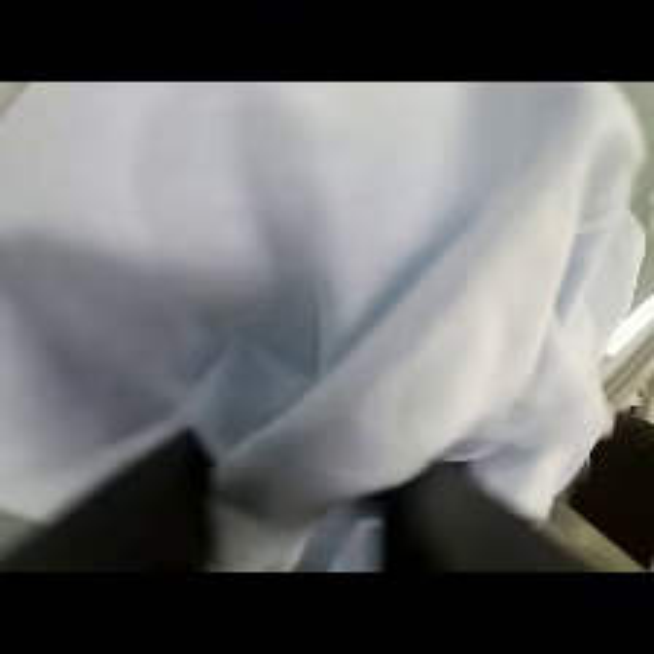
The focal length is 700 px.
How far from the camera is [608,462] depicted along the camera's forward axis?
52.8cm

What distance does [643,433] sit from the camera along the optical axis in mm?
531

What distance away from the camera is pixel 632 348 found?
1.936ft

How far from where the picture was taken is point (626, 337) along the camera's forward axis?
577mm

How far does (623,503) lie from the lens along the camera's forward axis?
511 millimetres
